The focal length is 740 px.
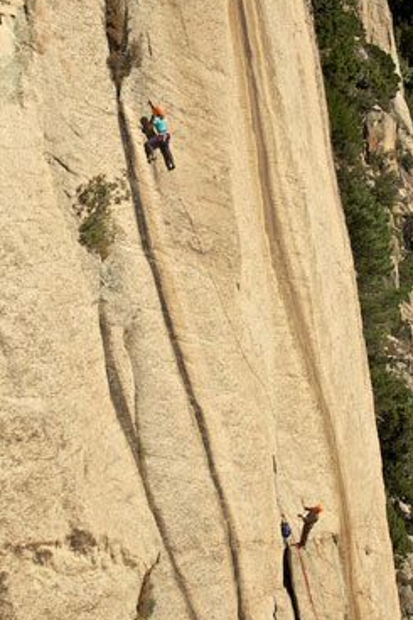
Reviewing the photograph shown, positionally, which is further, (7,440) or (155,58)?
(155,58)

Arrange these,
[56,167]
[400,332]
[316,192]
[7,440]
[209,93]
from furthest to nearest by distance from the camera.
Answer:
1. [400,332]
2. [316,192]
3. [209,93]
4. [56,167]
5. [7,440]

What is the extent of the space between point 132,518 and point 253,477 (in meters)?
3.66

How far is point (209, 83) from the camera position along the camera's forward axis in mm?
16258

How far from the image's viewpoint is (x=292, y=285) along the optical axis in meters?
18.3

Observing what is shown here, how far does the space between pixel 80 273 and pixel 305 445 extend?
330 inches

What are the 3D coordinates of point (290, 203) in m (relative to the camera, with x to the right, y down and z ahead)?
(2.15, -2.73, 18.55)

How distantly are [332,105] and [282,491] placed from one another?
1784 cm

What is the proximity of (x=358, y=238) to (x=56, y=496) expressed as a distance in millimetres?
20451

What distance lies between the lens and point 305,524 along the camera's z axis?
17329mm

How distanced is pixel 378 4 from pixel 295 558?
115 ft

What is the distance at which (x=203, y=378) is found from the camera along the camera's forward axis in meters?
15.0

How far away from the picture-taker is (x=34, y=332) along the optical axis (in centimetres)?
1131

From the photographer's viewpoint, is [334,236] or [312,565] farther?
[334,236]

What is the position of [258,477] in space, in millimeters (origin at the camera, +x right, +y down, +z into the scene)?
(1114, 3505, 15849)

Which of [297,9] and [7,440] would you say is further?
[297,9]

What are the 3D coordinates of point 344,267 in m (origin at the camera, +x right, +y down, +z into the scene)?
(4.06, -1.26, 21.42)

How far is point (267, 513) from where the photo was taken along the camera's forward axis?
16.1 metres

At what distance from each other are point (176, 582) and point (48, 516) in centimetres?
366

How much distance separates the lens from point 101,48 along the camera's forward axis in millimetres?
14198

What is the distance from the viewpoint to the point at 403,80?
46908mm

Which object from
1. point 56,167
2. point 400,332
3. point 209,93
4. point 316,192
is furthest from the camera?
point 400,332

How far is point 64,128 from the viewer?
43.1ft
